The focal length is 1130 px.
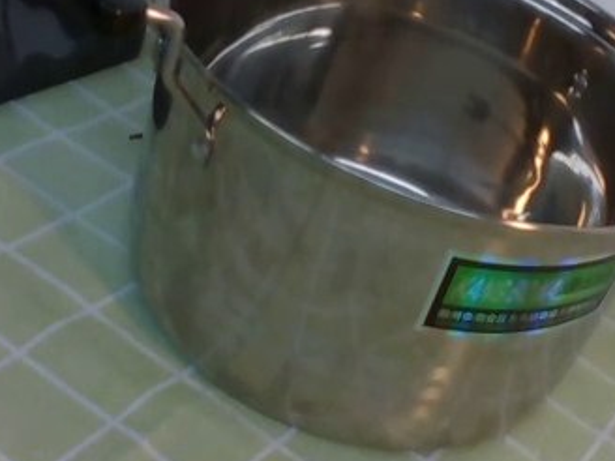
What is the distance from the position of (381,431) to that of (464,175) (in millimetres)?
184

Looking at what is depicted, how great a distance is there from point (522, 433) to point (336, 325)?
12.5cm

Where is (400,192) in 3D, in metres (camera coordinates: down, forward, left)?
(-0.012, 0.357, -0.029)

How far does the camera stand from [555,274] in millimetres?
391

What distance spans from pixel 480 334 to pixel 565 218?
154 millimetres

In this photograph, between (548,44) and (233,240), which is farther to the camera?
(548,44)

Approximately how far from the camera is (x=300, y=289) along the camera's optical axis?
0.396 m

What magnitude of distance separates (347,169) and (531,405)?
0.542ft

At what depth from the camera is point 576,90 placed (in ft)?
1.747

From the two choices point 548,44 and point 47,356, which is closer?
point 47,356

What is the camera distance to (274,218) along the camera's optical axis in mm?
383

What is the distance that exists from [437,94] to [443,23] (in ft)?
0.117

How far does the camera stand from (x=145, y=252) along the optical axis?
456 mm

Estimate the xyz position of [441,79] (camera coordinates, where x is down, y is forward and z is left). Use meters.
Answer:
(-0.074, 0.564, -0.066)

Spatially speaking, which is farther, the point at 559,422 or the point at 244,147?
the point at 559,422

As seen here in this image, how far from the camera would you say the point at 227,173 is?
0.387m

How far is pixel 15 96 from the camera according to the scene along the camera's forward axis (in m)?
0.562

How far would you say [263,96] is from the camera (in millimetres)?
538

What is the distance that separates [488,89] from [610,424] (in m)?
0.172

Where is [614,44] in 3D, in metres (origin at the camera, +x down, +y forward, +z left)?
(-0.083, 0.516, -0.137)

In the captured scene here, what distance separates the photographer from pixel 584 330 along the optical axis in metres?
0.448
